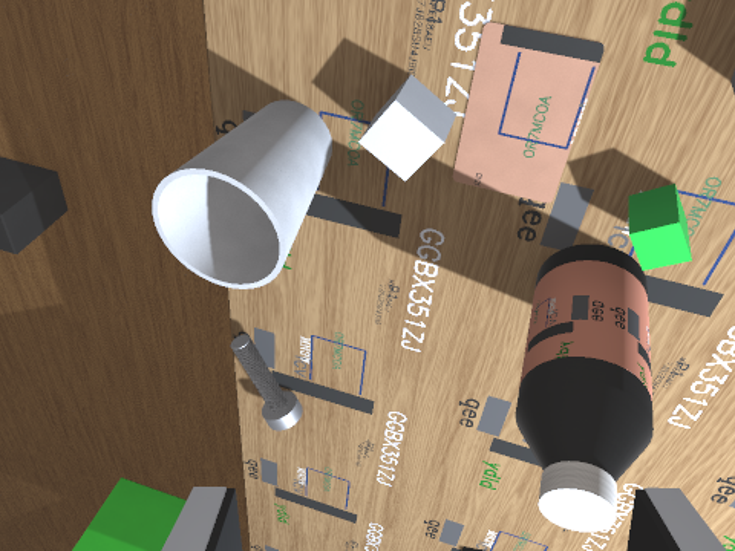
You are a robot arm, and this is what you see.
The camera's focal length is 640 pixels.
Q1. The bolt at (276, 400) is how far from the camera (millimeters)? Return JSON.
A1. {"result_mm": 493}

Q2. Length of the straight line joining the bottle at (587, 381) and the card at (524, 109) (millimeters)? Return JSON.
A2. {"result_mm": 132}

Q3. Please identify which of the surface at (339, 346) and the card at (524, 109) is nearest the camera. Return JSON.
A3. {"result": "card at (524, 109)"}

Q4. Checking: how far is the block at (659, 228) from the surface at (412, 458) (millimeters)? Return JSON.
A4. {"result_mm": 303}

